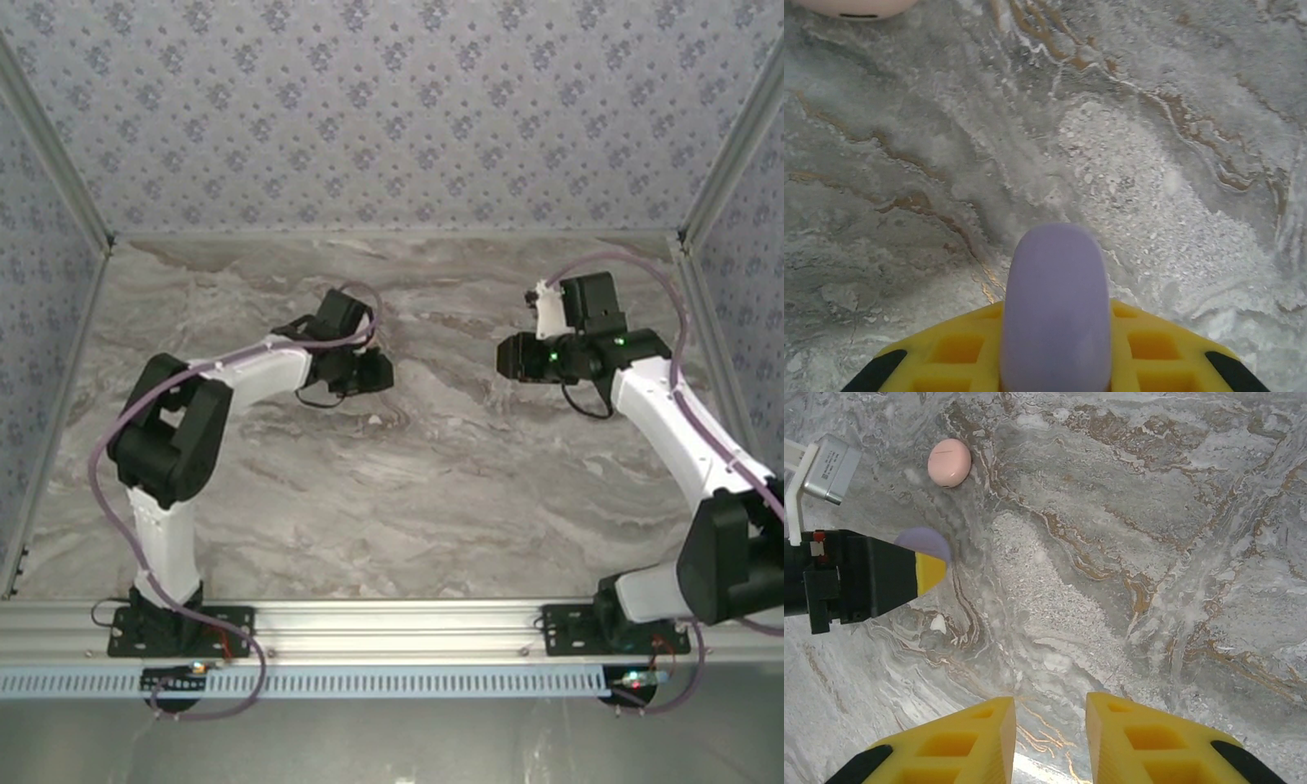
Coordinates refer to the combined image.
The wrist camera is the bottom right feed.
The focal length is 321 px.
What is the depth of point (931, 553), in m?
0.331
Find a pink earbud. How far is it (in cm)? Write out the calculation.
Pixel: (949, 462)
Edges: (932, 479), (966, 446)
Size in the image = sqrt((966 - 932)**2 + (479 - 446)**2) = 47 px
Real size ~ 4.9 cm
Depth = focal length * real size / size in the image = 321 * 4.9 / 47 = 33.5 cm
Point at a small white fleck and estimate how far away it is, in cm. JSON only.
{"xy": [938, 623], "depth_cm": 32.3}
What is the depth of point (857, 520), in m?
0.400
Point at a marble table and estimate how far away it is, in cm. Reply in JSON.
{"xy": [1151, 515], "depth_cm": 24.8}
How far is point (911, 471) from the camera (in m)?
0.370
